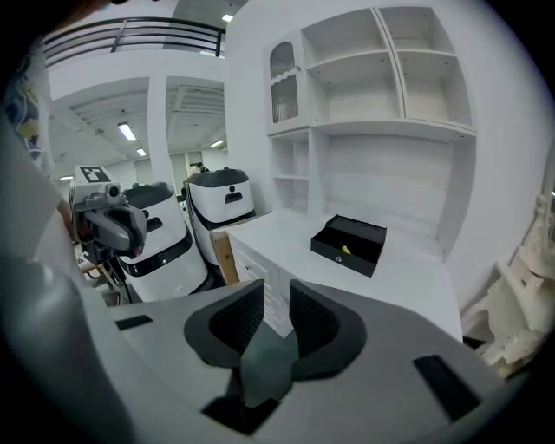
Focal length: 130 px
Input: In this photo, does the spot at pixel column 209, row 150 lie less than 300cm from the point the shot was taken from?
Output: No.
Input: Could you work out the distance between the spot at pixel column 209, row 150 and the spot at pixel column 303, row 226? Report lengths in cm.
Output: 522.7cm.
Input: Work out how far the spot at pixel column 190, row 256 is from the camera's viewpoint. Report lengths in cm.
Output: 80.9cm.
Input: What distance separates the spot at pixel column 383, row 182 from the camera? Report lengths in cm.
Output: 56.8cm.
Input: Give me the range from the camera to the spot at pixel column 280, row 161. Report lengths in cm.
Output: 79.7cm.
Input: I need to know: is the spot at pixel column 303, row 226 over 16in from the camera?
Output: Yes.
